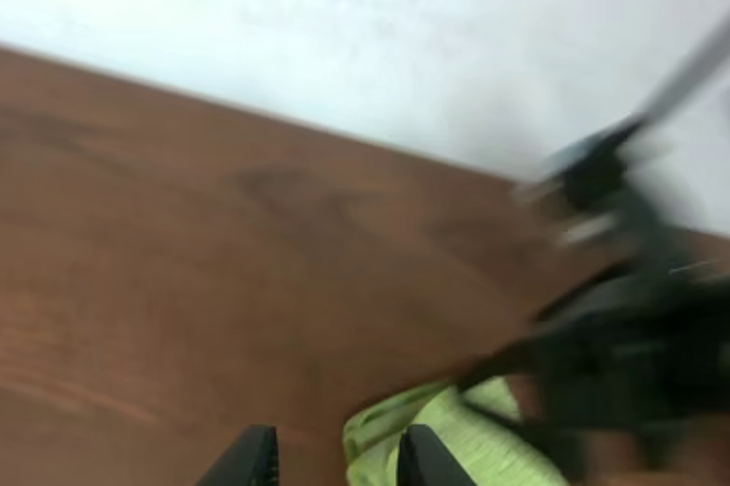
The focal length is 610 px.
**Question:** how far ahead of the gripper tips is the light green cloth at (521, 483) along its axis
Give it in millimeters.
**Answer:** 265 mm.

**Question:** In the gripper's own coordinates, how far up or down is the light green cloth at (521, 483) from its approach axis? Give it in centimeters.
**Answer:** 29.9 cm down.

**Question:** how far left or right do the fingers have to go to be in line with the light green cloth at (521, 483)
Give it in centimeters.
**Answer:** 14.5 cm right.

